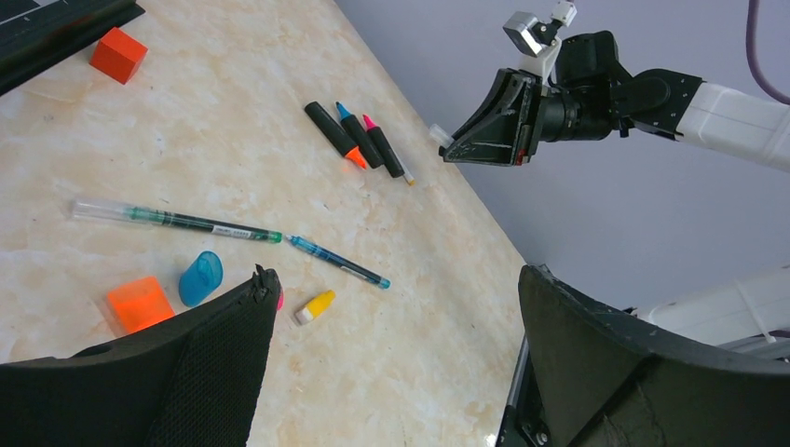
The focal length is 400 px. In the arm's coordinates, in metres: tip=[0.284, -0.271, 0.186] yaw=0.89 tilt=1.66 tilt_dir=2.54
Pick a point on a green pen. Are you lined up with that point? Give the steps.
Green pen: at (100, 209)
Where the gripper would land, going straight down: (205, 413)
Error right in the image ≈ -0.108 m
Error up in the image ≈ 0.095 m
Image right, in the arm's axes = (cos(yaw), sin(yaw)) = (cos(0.89), sin(0.89)) = (0.629, 0.777)
Image up, in the arm's axes = (-sin(yaw), cos(yaw)) = (-0.777, 0.629)
Move = error right × image right + error up × image up = -0.108 × (0.629, 0.777) + 0.095 × (-0.777, 0.629) = (-0.142, -0.024) m
New position = tip + move = (0.284, -0.271) + (-0.142, -0.024) = (0.142, -0.295) m
Length of the move = √((-0.142)² + (-0.024)²) = 0.144 m
Lined up (within 0.02 m)? 0.144 ≥ 0.02, so no
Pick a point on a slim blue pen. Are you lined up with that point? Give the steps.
Slim blue pen: at (300, 242)
Where the gripper would land, going straight down: (205, 413)
Error right in the image ≈ 0.027 m
Error up in the image ≈ 0.152 m
Image right, in the arm's axes = (cos(yaw), sin(yaw)) = (cos(0.89), sin(0.89)) = (0.629, 0.777)
Image up, in the arm's axes = (-sin(yaw), cos(yaw)) = (-0.777, 0.629)
Move = error right × image right + error up × image up = 0.027 × (0.629, 0.777) + 0.152 × (-0.777, 0.629) = (-0.101, 0.117) m
New position = tip + move = (0.284, -0.271) + (-0.101, 0.117) = (0.183, -0.154) m
Length of the move = √((-0.101)² + 0.117²) = 0.155 m
Lined up (within 0.02 m)? 0.155 ≥ 0.02, so no
